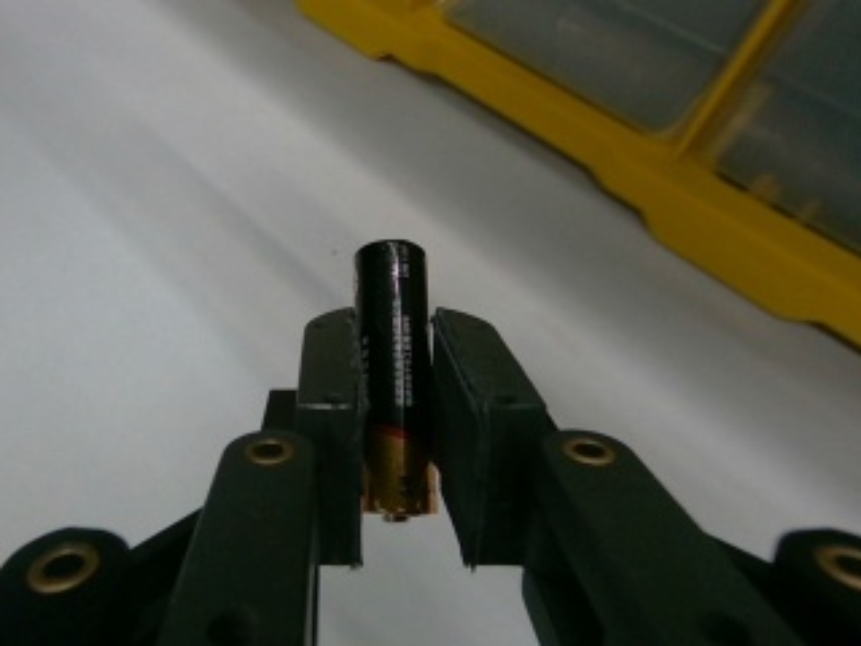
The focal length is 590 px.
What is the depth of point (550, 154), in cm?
23.2
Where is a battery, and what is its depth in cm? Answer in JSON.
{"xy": [391, 318], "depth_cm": 9.1}
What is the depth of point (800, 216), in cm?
18.2
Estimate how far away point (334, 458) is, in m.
0.075
